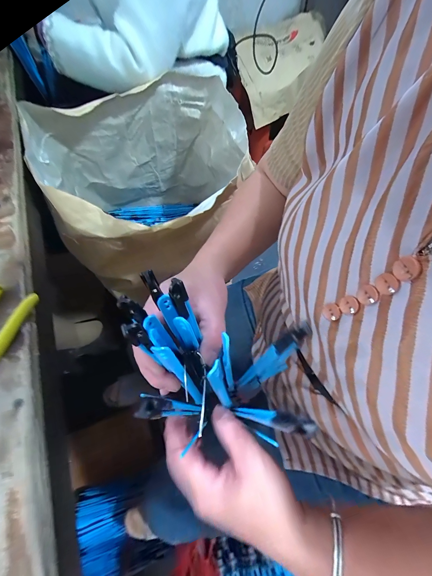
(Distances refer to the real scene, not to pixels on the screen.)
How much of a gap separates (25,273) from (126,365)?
0.843 metres

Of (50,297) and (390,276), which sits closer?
(390,276)

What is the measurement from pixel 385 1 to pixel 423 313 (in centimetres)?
17.8

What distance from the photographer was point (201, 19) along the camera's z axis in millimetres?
524

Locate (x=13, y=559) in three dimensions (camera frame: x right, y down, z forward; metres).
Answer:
(-0.146, 0.195, 0.173)

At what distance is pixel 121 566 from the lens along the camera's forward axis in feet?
2.172

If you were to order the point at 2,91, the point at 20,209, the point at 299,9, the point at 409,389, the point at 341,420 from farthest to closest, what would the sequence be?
1. the point at 299,9
2. the point at 2,91
3. the point at 20,209
4. the point at 341,420
5. the point at 409,389

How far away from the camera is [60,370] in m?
0.855

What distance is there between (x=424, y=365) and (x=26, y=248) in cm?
40.9

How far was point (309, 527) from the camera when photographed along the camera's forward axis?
0.183m

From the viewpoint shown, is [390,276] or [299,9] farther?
[299,9]

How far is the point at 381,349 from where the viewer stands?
138 millimetres

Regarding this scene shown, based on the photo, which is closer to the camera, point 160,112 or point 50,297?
point 160,112

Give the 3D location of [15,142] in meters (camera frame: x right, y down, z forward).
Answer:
(-0.345, -0.250, 0.414)

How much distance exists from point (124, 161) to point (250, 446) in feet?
2.275

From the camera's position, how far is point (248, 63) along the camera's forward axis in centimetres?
87.9

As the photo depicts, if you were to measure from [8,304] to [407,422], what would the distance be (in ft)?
1.183

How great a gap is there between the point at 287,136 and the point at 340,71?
0.081 m

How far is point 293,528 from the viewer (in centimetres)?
18.2

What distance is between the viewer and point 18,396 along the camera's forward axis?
22.2 centimetres

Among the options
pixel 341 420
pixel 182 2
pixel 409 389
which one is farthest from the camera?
pixel 182 2

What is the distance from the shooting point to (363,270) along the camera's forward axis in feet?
0.476

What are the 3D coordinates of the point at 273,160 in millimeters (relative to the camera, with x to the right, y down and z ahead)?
(65, -146, 275)
